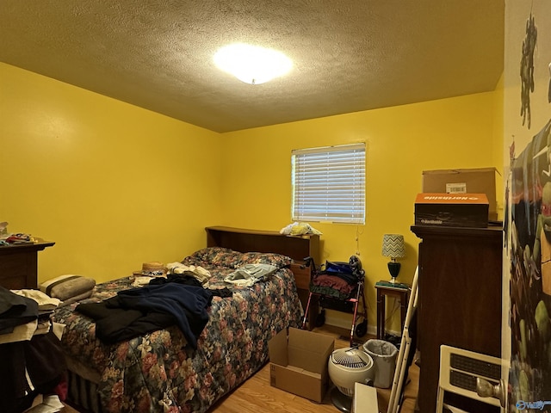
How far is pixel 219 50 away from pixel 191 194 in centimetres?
223

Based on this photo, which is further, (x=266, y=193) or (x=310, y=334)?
(x=266, y=193)

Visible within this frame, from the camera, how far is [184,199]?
3.82m

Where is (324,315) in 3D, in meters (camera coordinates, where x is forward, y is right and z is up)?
(3.50, 0.57, -1.28)

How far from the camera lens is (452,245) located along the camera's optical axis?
1.22 m

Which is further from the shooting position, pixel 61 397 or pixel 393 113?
pixel 393 113

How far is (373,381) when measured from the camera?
2.11 m

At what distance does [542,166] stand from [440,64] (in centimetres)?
211

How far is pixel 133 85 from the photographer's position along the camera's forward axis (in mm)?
2646

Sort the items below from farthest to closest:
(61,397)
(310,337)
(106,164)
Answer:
(106,164), (310,337), (61,397)

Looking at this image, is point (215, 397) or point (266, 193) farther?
point (266, 193)

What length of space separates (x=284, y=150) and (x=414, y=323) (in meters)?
2.65

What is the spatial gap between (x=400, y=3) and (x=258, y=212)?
9.39ft

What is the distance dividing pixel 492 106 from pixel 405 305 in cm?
196

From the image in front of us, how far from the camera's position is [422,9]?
159 cm

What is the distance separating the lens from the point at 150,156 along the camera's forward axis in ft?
11.1

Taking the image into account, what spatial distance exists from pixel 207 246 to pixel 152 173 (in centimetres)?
127

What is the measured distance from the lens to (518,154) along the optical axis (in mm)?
711

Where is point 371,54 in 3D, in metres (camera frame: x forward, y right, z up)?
(2.06, 0.66, 1.05)

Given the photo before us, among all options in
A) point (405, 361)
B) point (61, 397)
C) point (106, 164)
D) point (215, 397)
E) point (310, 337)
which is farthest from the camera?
point (106, 164)

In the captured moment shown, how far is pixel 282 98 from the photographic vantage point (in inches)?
115

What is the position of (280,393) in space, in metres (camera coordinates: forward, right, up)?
(2.22, 0.04, -1.40)

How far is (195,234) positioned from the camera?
397cm
